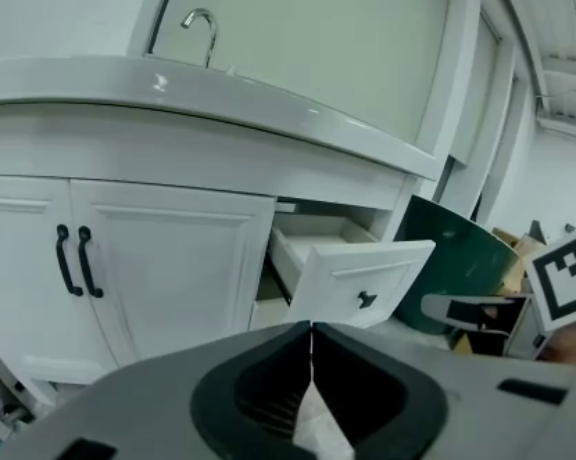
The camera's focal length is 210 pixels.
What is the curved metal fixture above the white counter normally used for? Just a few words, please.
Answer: Dispensing water
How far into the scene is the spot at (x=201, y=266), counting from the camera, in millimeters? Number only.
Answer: 333
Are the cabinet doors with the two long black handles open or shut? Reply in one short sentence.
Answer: The cabinet doors are shut.
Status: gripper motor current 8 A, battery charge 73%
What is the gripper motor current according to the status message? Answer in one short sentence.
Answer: The gripper motor current is 8 A.
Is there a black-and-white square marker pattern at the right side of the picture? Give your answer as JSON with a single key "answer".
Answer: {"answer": "yes"}
